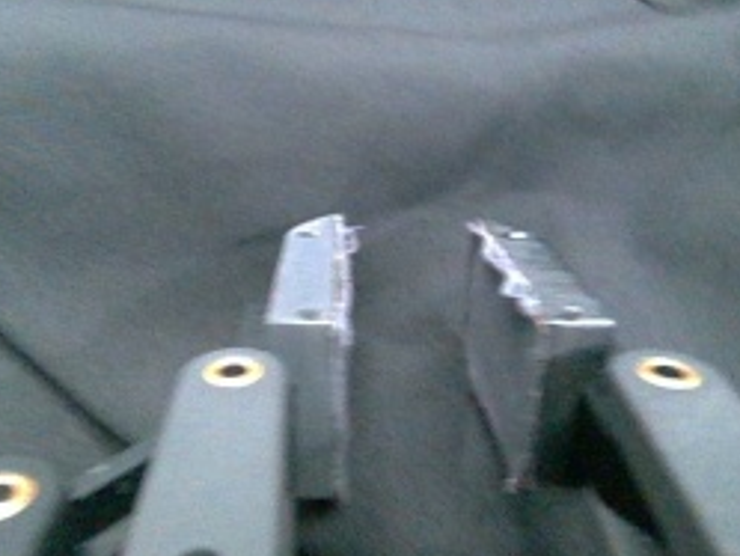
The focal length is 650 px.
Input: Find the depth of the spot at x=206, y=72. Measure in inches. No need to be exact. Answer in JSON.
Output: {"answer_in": 5}
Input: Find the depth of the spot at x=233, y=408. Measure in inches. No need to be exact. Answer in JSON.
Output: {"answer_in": 3}
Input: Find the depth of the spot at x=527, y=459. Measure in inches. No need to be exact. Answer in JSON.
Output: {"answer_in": 3}
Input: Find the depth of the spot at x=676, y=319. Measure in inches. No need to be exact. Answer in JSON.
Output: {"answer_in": 6}
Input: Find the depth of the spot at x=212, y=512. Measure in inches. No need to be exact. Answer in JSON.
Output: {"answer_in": 2}
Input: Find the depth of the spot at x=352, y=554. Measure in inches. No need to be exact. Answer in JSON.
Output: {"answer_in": 4}
